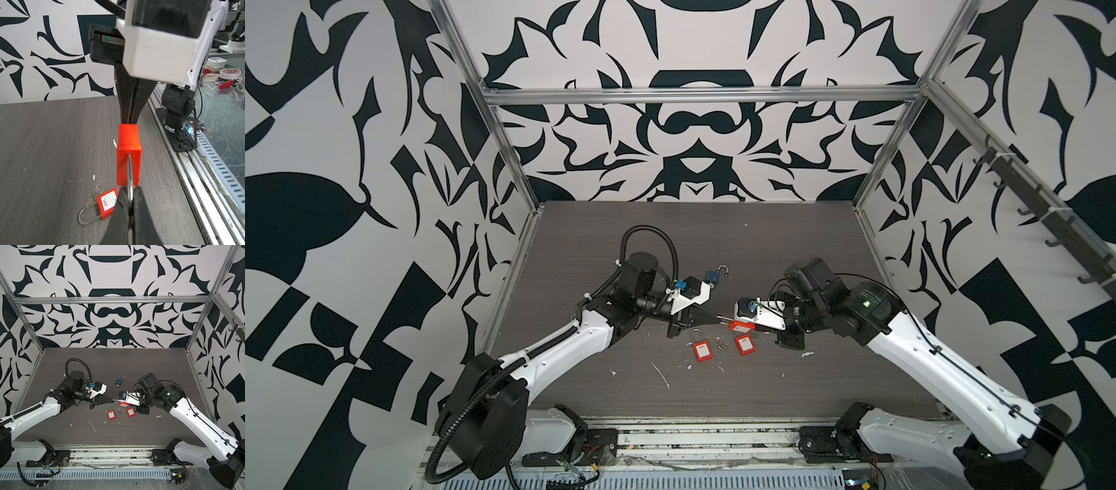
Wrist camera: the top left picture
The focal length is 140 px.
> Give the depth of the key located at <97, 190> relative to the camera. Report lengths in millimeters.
331 millimeters
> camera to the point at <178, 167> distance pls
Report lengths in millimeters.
361 millimeters
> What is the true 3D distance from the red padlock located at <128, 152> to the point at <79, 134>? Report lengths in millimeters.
386 millimeters
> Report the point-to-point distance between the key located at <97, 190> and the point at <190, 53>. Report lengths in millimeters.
336 millimeters
